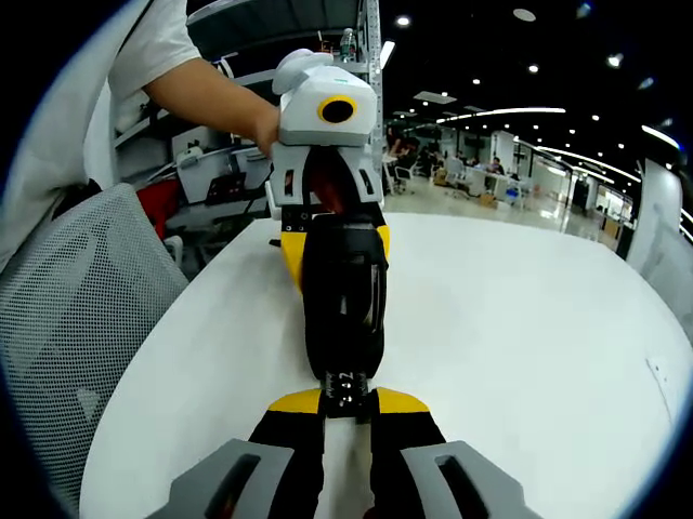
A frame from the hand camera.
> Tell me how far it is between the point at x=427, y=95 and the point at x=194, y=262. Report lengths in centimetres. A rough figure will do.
515cm
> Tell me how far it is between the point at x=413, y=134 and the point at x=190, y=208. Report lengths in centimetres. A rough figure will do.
534cm
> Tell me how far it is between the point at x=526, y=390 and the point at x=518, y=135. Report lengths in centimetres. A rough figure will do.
628cm
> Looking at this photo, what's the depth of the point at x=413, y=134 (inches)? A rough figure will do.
186in
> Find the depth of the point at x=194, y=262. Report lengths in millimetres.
1343mm
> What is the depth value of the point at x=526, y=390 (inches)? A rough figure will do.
4in
